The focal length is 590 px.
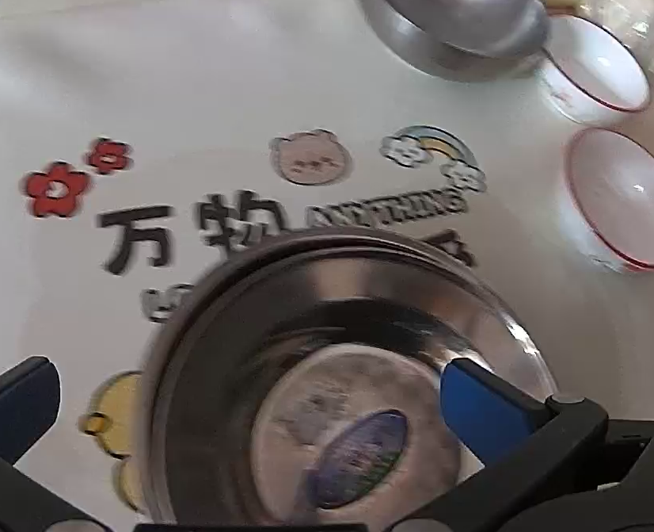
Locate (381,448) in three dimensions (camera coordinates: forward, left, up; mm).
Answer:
(214, -21, -68)

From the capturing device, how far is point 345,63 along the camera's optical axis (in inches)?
12.73

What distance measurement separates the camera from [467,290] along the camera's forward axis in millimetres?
234

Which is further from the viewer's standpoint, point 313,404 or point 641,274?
point 641,274

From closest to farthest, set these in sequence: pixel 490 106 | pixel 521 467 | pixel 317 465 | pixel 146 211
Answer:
pixel 521 467, pixel 317 465, pixel 146 211, pixel 490 106

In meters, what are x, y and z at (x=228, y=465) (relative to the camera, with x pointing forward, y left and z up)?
(0.188, 0.032, -0.067)

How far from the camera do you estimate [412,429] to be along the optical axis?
220 millimetres

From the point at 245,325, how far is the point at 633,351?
0.201m

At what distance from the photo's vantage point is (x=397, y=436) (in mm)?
217

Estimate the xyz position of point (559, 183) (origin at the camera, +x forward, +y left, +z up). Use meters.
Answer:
(0.318, -0.134, 0.045)

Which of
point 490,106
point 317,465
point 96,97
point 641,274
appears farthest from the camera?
point 490,106

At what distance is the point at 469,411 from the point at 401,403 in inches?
3.59

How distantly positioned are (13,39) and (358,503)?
0.289 m

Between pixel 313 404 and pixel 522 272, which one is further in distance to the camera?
pixel 522 272

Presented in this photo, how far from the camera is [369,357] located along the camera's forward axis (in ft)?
0.750

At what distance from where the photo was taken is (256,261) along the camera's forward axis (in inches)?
8.37

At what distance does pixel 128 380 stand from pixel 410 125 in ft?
0.645

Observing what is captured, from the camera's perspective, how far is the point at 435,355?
0.234m

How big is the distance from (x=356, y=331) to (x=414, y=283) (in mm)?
30

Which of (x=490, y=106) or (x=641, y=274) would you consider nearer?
(x=641, y=274)

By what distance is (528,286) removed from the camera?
0.911 feet

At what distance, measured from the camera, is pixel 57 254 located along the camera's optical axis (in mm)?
227

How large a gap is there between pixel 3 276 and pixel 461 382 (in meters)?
0.183
